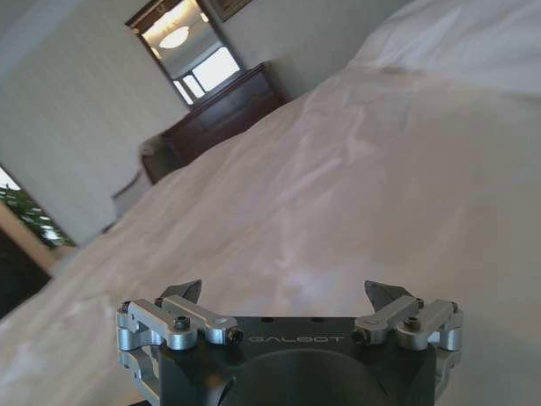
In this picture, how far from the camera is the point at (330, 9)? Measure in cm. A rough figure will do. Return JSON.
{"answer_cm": 305}
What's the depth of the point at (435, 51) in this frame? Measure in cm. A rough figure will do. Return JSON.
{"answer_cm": 51}
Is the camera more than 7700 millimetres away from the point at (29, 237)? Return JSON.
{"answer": false}
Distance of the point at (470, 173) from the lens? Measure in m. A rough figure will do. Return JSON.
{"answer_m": 0.27}
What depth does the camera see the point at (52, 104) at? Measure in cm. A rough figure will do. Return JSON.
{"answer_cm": 360}
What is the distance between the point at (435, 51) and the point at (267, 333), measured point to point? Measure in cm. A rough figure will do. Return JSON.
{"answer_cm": 53}
